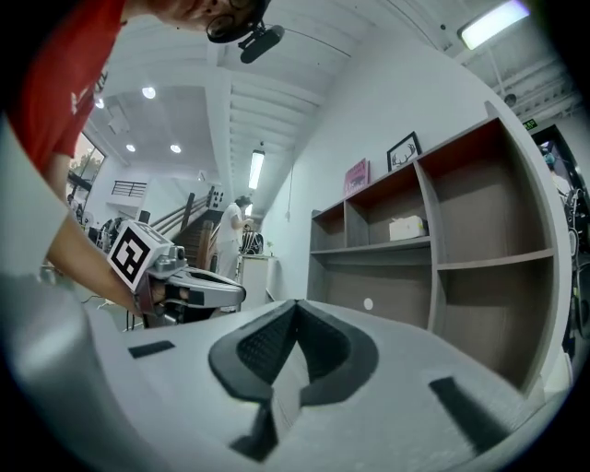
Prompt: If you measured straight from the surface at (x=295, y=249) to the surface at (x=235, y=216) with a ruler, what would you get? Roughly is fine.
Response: ~1.0 m

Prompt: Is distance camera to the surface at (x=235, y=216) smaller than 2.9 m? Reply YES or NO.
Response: YES.

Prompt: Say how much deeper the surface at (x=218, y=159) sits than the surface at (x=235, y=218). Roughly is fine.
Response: The surface at (x=218, y=159) is farther by 0.5 m.

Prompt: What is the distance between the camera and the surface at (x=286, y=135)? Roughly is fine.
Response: Close to 2.0 m.

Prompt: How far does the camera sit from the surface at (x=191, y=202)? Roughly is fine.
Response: The surface at (x=191, y=202) sits about 4.3 m away.

